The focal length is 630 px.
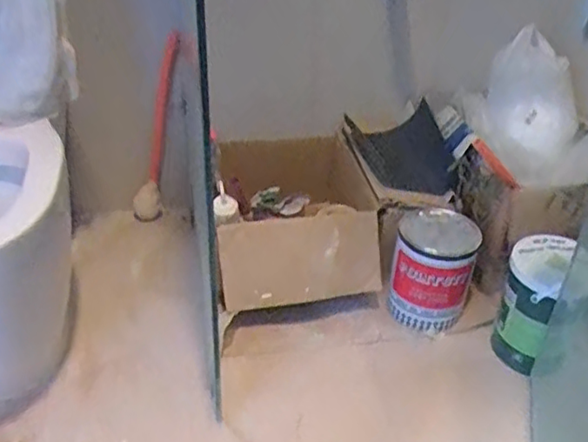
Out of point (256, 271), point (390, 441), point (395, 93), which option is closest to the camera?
point (390, 441)

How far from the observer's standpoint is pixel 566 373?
1144mm

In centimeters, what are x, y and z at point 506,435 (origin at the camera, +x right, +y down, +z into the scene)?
(37.9, 38.2, 111.9)

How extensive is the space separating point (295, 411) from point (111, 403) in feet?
1.073

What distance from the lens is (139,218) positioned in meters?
1.626

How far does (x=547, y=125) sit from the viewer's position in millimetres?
1348

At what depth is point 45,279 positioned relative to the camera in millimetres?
987

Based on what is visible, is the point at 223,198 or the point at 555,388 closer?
the point at 555,388

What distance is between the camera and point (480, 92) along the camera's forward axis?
142.9cm

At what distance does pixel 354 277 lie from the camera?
4.348 feet

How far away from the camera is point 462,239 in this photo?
127.7 centimetres

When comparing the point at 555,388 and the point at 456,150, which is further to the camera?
the point at 456,150

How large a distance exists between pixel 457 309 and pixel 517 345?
0.469 feet

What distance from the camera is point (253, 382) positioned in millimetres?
1172

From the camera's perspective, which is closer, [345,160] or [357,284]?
[357,284]

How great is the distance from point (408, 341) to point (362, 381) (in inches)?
5.80

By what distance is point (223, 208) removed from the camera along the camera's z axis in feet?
4.193

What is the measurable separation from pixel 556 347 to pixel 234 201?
684 millimetres

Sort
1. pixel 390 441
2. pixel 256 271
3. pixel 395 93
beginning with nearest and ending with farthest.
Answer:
pixel 390 441 < pixel 256 271 < pixel 395 93

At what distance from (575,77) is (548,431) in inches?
28.78

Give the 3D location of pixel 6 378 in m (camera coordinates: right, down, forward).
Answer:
(-0.505, 0.276, 1.103)

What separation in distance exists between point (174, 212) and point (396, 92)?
0.638 metres

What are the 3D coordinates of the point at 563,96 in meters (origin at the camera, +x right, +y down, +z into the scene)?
(0.575, -0.267, 1.343)
